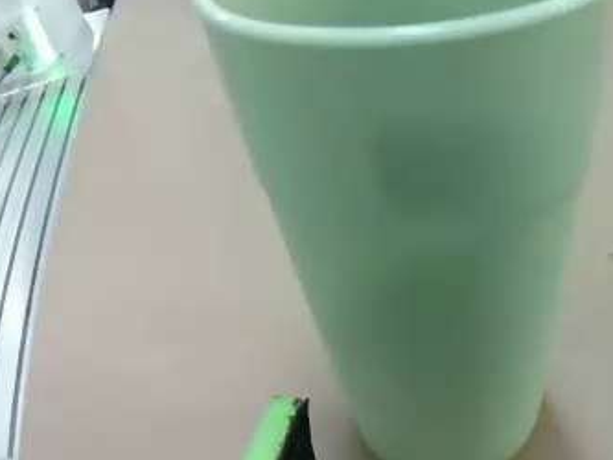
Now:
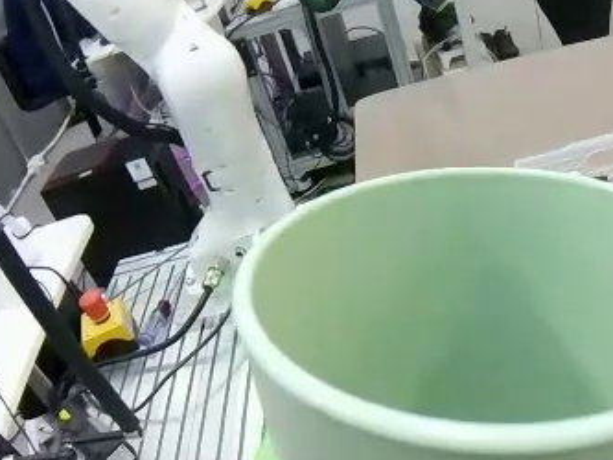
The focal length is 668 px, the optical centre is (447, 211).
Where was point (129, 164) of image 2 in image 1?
out of view
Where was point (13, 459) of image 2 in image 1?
out of view
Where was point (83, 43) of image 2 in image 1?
out of view
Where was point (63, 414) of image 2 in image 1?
out of view
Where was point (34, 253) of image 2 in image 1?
out of view
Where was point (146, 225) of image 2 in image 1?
out of view
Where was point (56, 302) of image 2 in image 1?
out of view
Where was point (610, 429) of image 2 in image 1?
on the gripper
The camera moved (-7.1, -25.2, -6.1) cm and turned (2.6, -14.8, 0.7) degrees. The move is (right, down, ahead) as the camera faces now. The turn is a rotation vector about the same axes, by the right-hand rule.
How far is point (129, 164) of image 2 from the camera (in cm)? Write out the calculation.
Same point in image 1: out of view, so can't triangulate
Estimated depth ≈ 206.5 cm
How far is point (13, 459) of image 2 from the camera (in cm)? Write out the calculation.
Same point in image 1: out of view, so can't triangulate
Estimated depth ≈ 65.5 cm
